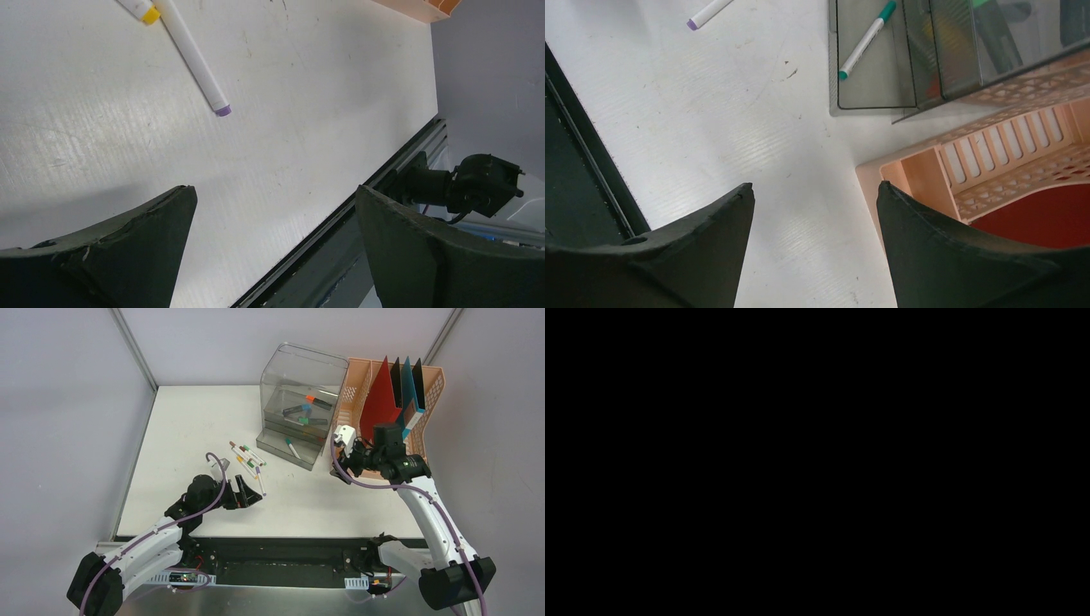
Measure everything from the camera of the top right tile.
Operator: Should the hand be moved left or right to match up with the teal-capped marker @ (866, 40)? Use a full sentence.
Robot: Measured against the claw, the teal-capped marker @ (866, 40) lies right.
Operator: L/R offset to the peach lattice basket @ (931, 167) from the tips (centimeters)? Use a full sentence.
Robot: The left/right gap between the gripper fingers and the peach lattice basket @ (931, 167) measures 12.1 centimeters to the right.
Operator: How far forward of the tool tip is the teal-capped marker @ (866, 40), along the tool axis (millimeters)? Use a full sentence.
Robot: Only counting the approach direction, the teal-capped marker @ (866, 40) is forward of the fingertip plane by 249 millimeters.
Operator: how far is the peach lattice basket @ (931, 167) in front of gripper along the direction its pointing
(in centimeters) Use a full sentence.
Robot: In the pointing direction, the distance still to close between the jaws and the peach lattice basket @ (931, 167) is 9.6 centimeters.
